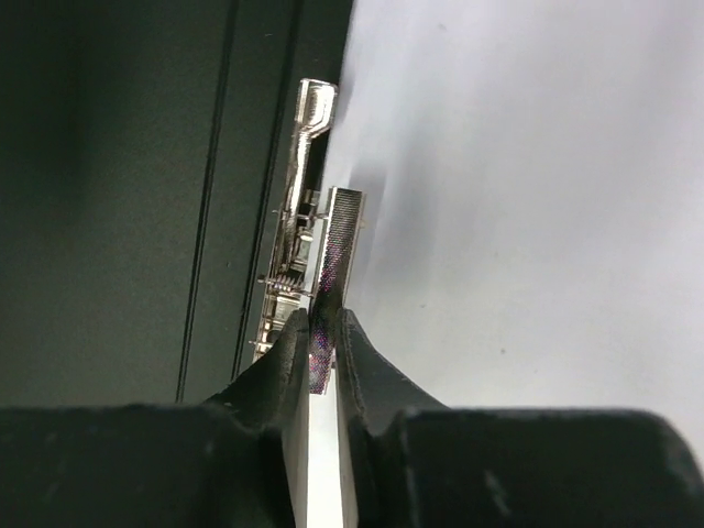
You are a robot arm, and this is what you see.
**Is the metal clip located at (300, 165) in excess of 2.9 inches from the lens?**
yes

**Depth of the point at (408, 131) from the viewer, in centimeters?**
15.4 centimeters

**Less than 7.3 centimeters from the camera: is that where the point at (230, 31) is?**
no

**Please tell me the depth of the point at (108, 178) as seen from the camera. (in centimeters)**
16.3 centimeters

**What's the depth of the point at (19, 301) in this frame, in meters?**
0.177 meters

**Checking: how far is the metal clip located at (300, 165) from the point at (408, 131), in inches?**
1.4 inches

